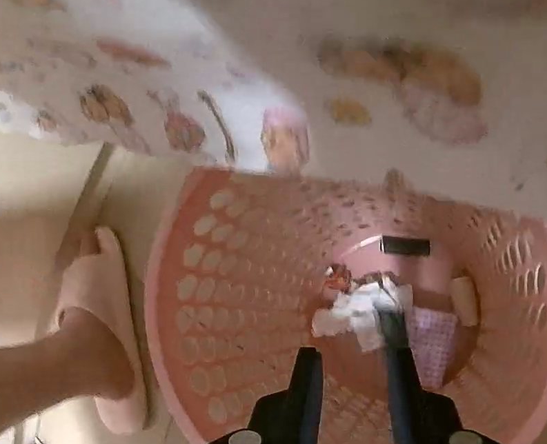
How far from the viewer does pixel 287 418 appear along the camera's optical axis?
0.09m

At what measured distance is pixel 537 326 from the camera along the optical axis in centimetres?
18.9

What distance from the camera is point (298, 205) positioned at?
0.34 meters

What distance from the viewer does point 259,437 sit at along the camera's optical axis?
0.08 metres

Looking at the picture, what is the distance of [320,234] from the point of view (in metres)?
0.39

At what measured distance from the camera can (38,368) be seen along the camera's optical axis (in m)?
0.38

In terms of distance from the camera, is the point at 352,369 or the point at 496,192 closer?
the point at 496,192

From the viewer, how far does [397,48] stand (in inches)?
2.61

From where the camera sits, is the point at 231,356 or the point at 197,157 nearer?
the point at 197,157

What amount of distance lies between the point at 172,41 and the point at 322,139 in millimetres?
62

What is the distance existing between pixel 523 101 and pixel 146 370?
53.6 centimetres

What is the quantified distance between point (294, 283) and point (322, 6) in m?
0.35

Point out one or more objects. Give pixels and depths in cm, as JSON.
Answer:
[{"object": "pink checked wrapper", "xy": [430, 334], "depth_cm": 35.8}, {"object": "pink perforated basket", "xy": [232, 283], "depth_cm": 31.8}]

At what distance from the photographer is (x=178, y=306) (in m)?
0.27

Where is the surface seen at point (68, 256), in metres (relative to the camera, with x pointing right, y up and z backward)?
(-0.300, -0.044, -0.564)

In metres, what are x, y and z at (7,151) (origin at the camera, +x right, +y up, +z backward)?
(-0.324, 0.088, -0.434)

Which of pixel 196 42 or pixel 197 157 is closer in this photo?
pixel 196 42

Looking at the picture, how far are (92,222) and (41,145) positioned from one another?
15.0 cm
